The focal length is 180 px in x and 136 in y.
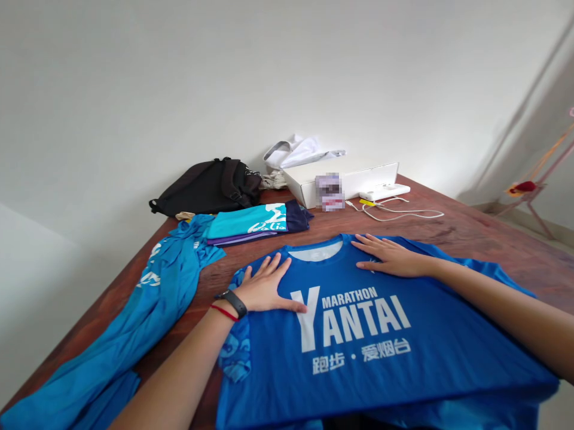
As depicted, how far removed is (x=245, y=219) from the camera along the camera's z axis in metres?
0.569

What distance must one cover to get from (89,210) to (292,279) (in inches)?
59.52

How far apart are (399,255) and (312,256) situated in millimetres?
183

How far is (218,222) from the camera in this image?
0.574 m

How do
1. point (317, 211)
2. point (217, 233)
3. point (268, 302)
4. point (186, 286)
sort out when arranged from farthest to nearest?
point (317, 211)
point (217, 233)
point (186, 286)
point (268, 302)

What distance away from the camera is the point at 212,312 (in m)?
0.291

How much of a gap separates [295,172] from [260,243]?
35.9 cm

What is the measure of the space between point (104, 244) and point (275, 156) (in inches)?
54.15

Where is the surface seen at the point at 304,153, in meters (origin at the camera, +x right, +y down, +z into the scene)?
(0.081, -0.363, 0.823)

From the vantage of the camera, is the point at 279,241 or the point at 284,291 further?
the point at 279,241

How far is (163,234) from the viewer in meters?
0.660

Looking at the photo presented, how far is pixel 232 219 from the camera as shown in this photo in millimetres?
581

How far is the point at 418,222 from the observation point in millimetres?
484

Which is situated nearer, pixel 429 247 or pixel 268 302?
pixel 268 302

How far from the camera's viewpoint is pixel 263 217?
0.565m

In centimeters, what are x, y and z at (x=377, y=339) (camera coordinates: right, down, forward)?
(13.7, 25.0, 28.2)

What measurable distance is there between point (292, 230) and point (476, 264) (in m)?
0.396

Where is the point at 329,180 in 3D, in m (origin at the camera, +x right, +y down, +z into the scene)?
(0.127, -0.134, 0.545)

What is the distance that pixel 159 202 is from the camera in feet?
2.431

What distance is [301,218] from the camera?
57.2 cm

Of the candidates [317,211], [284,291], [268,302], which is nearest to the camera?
[268,302]

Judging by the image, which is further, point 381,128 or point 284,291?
point 381,128

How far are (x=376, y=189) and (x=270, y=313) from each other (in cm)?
55.1
